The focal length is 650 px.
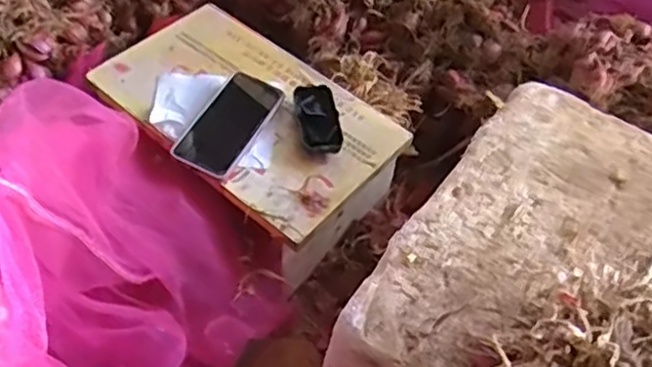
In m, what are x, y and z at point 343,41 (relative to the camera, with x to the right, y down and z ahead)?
(0.027, -0.224, 1.026)

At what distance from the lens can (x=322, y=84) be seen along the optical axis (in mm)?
859

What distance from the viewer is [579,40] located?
919 millimetres

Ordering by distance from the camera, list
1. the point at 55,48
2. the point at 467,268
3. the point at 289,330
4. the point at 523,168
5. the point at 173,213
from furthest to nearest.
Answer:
the point at 55,48 > the point at 289,330 > the point at 173,213 > the point at 523,168 > the point at 467,268

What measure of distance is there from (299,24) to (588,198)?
55.2 centimetres

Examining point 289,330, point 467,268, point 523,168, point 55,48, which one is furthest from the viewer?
point 55,48

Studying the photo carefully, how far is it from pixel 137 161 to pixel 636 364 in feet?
1.87

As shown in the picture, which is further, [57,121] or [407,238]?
[57,121]

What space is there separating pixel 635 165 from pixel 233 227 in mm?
445

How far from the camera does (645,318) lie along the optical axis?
459mm

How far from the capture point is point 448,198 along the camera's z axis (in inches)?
25.01

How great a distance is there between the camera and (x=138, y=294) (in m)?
0.73

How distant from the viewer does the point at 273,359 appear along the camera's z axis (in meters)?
0.81

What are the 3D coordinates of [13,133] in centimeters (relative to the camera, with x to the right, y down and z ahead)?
(-32.3, -5.2, 67.0)

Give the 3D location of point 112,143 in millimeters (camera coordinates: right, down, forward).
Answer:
(-250, -46, 761)

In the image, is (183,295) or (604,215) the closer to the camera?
(604,215)

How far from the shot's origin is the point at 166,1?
40.62 inches

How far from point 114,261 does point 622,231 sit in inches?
20.24

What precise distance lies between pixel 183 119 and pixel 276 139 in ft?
0.40

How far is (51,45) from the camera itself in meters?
0.93

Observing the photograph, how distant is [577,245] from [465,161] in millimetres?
138

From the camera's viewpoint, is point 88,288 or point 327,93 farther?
point 327,93

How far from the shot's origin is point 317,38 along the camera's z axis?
3.305ft
